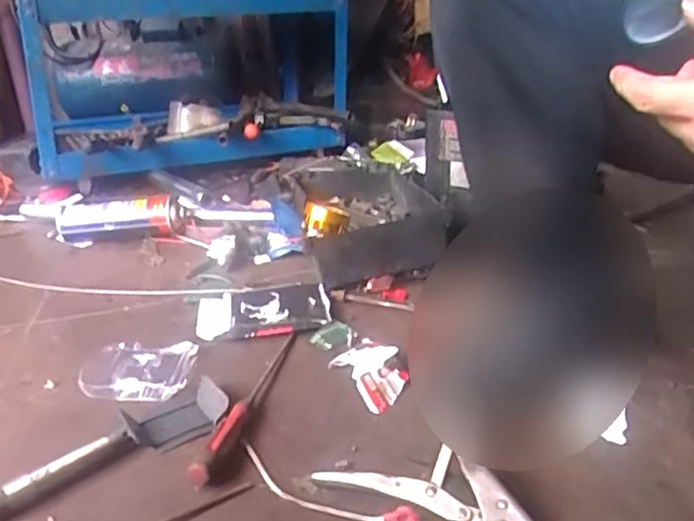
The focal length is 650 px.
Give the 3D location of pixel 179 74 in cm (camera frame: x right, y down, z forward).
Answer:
(-48.5, -53.9, 187.6)

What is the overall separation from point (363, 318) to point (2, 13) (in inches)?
59.99

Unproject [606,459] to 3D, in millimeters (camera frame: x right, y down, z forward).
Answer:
(248, 191, 619)

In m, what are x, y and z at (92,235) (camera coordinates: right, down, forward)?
(-0.465, -0.046, 1.182)

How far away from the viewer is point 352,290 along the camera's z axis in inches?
37.11

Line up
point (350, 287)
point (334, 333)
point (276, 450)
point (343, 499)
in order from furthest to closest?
point (350, 287), point (334, 333), point (276, 450), point (343, 499)

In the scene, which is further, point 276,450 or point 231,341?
point 231,341

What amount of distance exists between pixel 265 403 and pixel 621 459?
14.40 inches

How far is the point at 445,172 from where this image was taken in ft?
3.448

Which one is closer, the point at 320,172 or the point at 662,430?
the point at 662,430

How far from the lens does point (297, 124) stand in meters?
1.580

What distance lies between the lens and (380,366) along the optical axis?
728mm

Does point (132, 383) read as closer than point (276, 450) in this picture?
No

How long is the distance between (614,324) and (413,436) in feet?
1.868

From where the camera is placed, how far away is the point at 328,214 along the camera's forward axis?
3.129 ft

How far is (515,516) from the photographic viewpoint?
0.509 meters

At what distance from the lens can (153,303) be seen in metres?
0.952

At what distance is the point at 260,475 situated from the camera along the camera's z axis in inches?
24.00

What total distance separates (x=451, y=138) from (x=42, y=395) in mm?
693

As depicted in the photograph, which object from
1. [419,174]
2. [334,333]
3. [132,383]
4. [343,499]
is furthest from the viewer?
[419,174]

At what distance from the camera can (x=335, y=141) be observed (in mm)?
1583

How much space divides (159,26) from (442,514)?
1.750 m

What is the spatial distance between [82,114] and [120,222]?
0.884 meters
